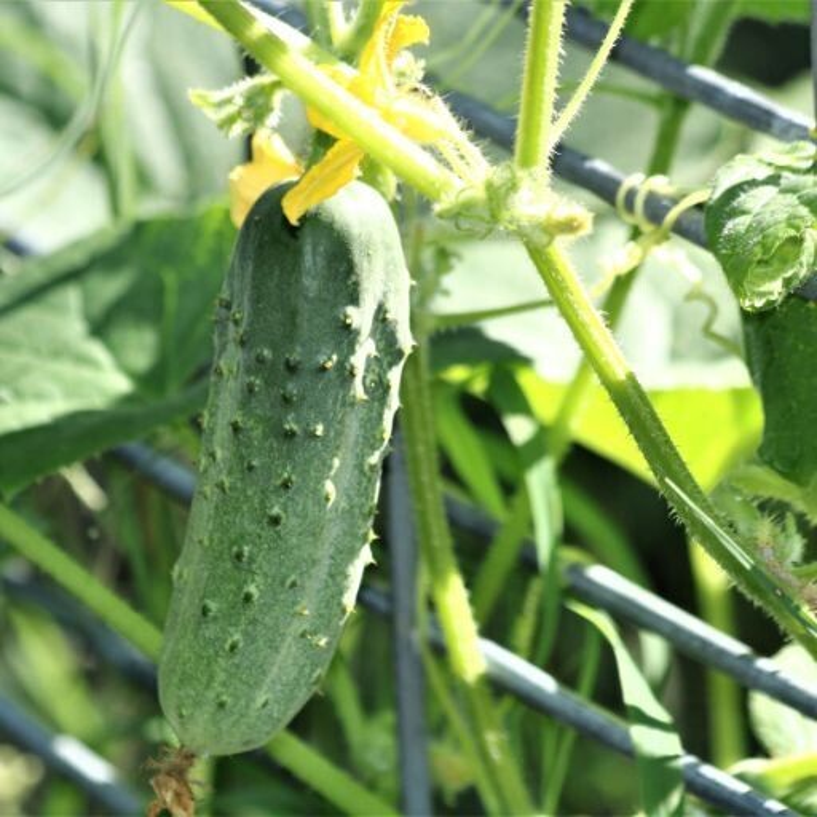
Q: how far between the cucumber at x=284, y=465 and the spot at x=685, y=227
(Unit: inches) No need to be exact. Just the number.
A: 4
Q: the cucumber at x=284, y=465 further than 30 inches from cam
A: nope
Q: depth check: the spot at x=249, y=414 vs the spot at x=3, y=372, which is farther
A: spot at x=3, y=372
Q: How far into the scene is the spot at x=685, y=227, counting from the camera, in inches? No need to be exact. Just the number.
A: 23
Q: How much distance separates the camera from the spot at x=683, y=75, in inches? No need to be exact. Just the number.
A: 24
